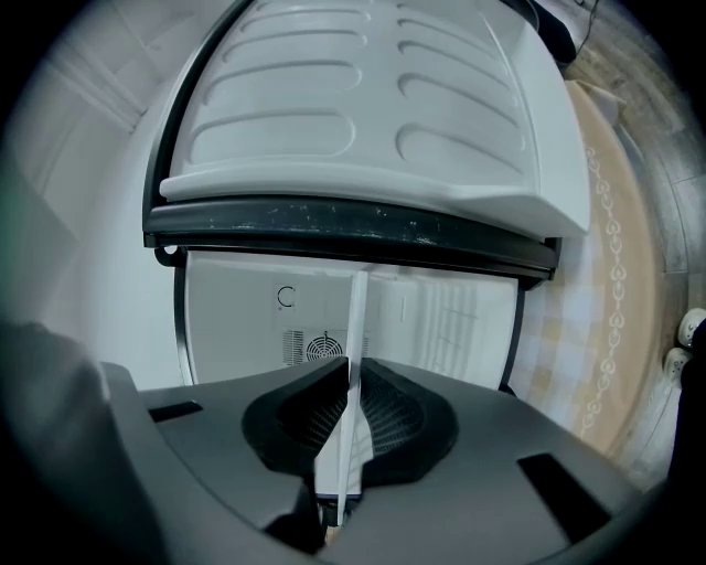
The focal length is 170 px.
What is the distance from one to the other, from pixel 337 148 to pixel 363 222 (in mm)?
61

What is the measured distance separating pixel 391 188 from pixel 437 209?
0.132ft

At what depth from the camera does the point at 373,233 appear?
10.6cm

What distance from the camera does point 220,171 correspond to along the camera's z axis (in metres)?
0.083

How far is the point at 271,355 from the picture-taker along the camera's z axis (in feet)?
1.142

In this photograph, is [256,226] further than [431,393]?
Yes

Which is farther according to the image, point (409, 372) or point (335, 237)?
point (335, 237)

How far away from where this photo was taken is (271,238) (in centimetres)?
10.7

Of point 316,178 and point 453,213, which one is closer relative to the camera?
point 316,178

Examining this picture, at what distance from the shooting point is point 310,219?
0.101 m

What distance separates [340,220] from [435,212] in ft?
0.223

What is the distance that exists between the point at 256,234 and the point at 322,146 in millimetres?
79

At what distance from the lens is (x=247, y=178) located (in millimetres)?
87

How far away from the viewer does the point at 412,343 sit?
15.93 inches

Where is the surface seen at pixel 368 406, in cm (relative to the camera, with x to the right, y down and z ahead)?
(0.9, 8.0, 9.1)

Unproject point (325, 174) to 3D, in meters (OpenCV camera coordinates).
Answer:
(-0.017, -0.063, 0.090)

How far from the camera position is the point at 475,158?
0.357 ft

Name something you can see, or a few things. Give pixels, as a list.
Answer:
- shelf (355,315)
